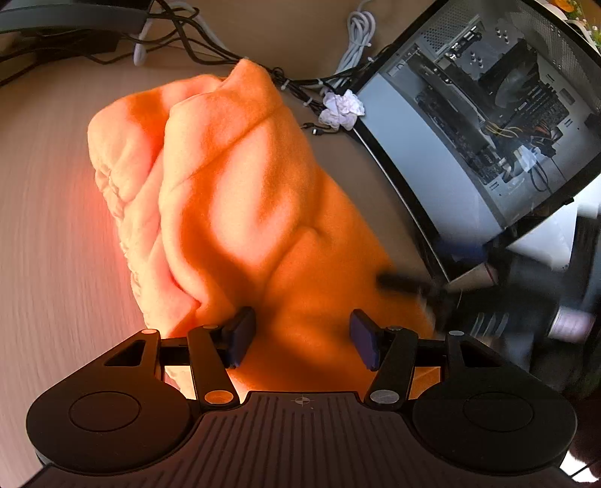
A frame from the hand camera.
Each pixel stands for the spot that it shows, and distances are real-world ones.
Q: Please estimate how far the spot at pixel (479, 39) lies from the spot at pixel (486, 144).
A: 16.8 centimetres.
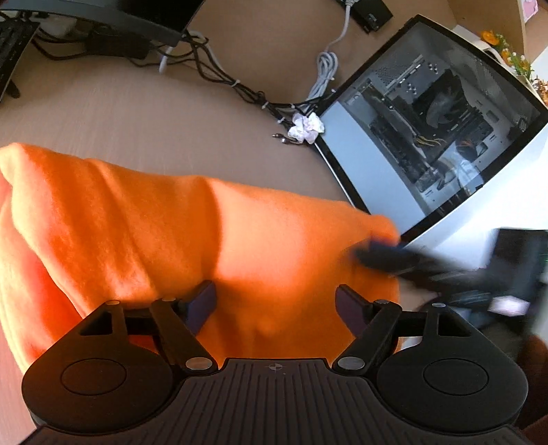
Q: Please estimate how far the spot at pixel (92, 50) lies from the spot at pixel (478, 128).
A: 58.9 centimetres.
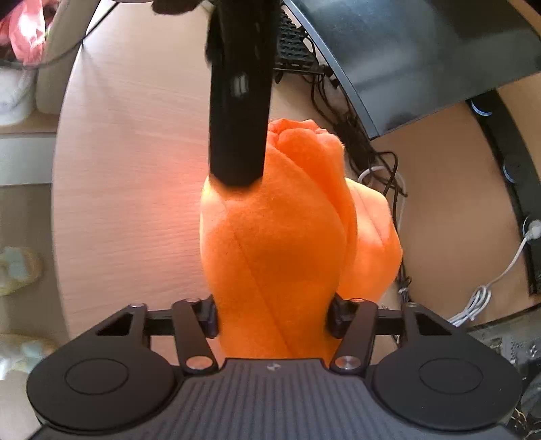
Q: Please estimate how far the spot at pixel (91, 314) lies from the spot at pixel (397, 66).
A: 44.0 centimetres.
